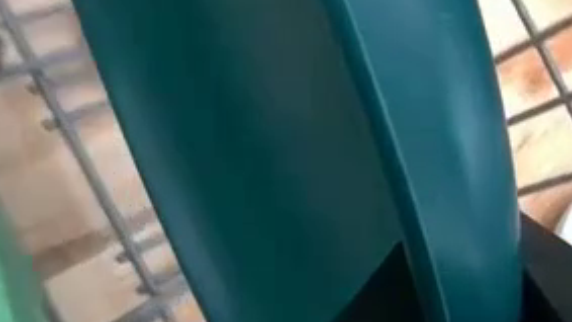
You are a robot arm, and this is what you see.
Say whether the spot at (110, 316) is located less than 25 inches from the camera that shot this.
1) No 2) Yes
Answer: 2
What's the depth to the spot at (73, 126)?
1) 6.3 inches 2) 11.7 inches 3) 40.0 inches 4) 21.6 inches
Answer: 2
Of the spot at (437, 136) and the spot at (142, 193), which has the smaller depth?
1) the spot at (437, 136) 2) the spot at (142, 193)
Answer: 1
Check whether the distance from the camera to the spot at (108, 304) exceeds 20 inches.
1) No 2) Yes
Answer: 1
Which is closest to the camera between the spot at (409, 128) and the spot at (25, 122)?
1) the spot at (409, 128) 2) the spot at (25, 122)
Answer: 1
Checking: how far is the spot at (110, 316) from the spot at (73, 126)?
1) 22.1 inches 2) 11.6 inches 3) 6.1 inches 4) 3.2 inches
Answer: 4
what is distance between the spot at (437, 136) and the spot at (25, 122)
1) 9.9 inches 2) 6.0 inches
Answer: 1
